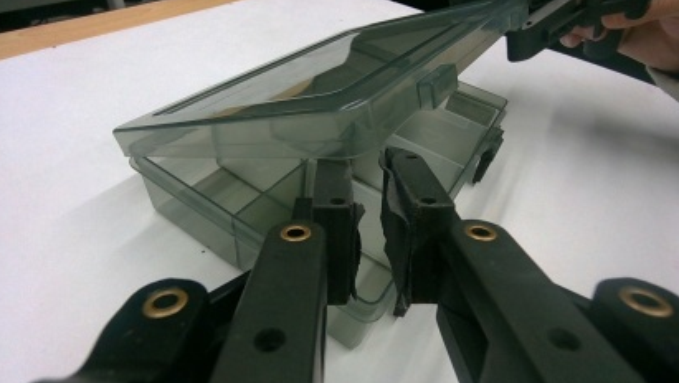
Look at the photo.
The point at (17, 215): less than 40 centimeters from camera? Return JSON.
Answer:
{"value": true}
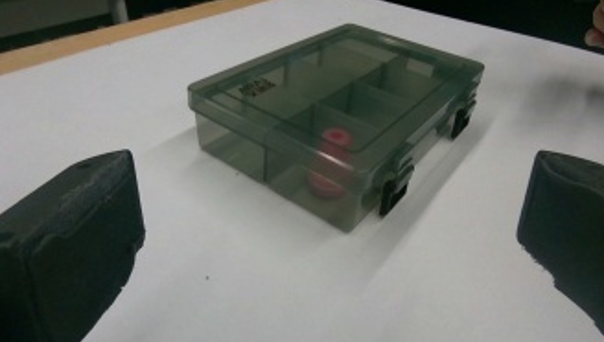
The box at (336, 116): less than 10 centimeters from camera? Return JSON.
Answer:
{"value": false}
